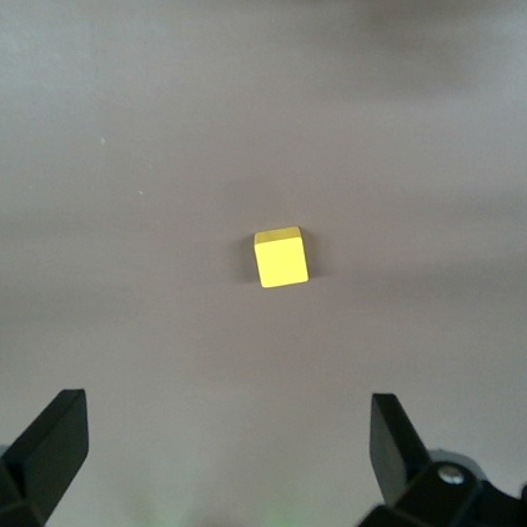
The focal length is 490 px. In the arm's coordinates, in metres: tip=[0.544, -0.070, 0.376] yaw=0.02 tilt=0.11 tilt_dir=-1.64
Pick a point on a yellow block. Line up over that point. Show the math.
Yellow block: pixel (281, 259)
Going straight down, the gripper lands at: (255, 205)
Gap right in the image ~ 0.027 m
Gap up in the image ~ -0.050 m
Image right, in the arm's axes = (cos(yaw), sin(yaw)) = (cos(0.02), sin(0.02)) = (1.000, 0.020)
Image up, in the arm's axes = (-sin(yaw), cos(yaw)) = (-0.020, 1.000)
Move = gap right * image right + gap up * image up = 0.027 * (1.000, 0.020) + (-0.050) * (-0.020, 1.000) = (0.028, -0.049) m
Target = tip + move = (0.544, -0.070) + (0.028, -0.049) = (0.572, -0.119) m
Distance to move = sqrt(0.028**2 + (-0.049)**2) = 0.056 m
Lined up before the move (within 0.02 m)? 0.056 >= 0.02, so no
